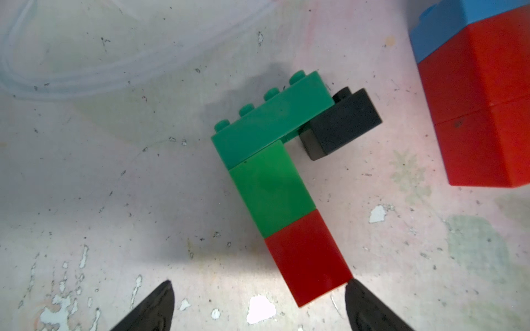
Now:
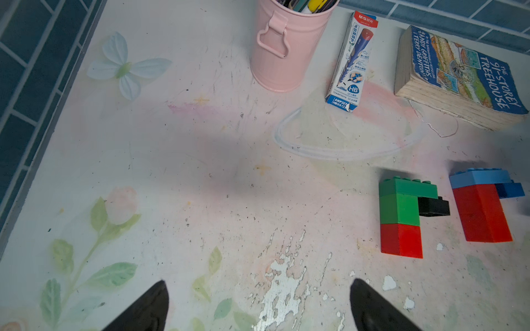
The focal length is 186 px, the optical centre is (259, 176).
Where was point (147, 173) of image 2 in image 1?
out of view
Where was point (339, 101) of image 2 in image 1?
out of view
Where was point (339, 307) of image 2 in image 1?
out of view
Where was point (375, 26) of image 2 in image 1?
out of view
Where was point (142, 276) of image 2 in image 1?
out of view
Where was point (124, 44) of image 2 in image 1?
out of view
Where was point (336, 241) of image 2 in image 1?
[145, 253]
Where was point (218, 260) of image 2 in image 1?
out of view
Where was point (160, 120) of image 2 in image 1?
out of view
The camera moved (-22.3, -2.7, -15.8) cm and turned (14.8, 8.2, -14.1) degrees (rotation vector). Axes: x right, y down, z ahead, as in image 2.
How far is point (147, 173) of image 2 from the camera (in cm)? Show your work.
Match in image 1: out of view, so can't triangulate
Depth ≈ 26.2 cm
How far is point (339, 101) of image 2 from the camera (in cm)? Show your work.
Match in image 1: out of view, so can't triangulate
Depth ≈ 30.6 cm
